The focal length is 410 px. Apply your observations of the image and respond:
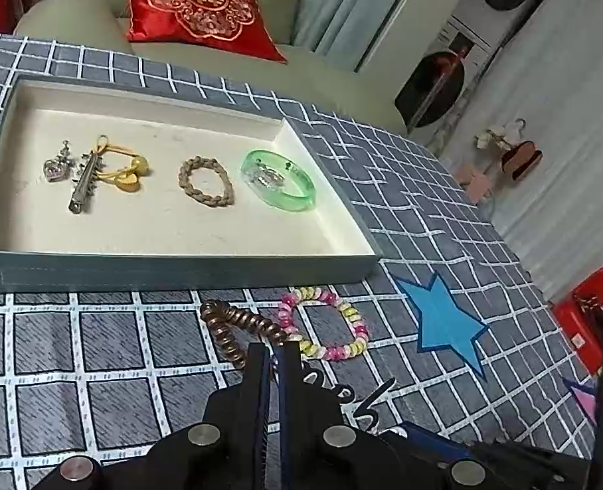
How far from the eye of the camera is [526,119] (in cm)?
214.8

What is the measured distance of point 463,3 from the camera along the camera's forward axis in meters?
1.658

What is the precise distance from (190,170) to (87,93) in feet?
0.411

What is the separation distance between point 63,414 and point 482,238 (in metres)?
0.583

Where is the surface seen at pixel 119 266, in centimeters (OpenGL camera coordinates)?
(-10.0, -1.2, -21.0)

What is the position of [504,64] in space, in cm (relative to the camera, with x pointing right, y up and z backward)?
(131.9, 115.8, -222.6)

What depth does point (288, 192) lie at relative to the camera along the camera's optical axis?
0.397m

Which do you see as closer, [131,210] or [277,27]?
[131,210]

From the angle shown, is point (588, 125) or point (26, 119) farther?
point (588, 125)

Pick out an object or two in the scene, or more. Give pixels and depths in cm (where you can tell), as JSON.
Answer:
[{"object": "pink-yellow bead bracelet", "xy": [329, 322]}, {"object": "grey tray", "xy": [168, 271], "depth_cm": 23.2}, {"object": "green bangle", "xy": [277, 180]}, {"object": "brown bead bracelet", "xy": [236, 328]}, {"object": "red cushion", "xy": [200, 0], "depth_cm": 87.1}, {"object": "brown chain bracelet", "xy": [206, 183]}]

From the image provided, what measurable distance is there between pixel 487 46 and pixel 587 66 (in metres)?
0.637

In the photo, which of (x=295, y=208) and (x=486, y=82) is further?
(x=486, y=82)

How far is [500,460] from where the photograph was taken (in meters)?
0.200

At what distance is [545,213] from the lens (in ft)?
6.960

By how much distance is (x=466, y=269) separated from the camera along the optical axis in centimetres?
47.4

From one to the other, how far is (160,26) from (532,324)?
929 mm

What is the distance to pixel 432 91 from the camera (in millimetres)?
1726

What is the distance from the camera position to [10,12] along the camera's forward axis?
583 millimetres
